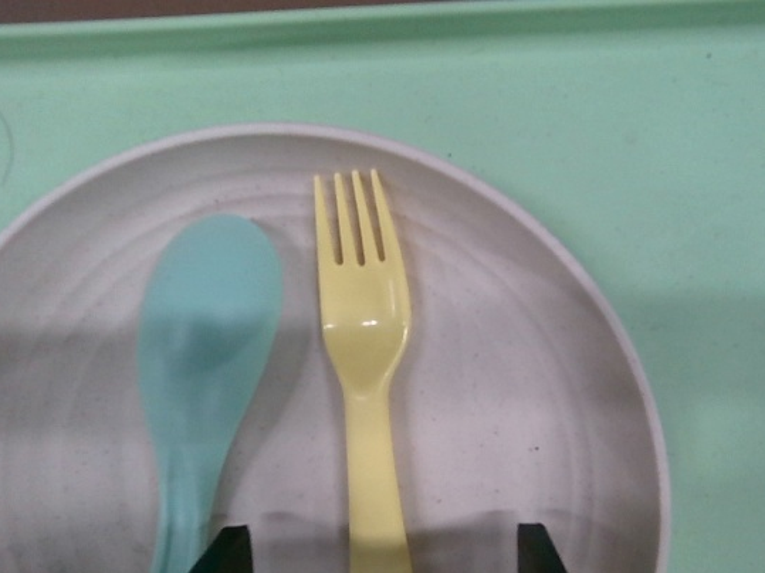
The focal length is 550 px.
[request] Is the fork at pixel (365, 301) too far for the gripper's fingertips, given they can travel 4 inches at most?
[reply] no
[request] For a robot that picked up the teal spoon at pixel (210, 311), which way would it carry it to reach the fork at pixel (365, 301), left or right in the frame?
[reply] right
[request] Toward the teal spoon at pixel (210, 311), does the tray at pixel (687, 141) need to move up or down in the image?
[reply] down
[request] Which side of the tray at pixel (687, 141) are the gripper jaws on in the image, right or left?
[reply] left
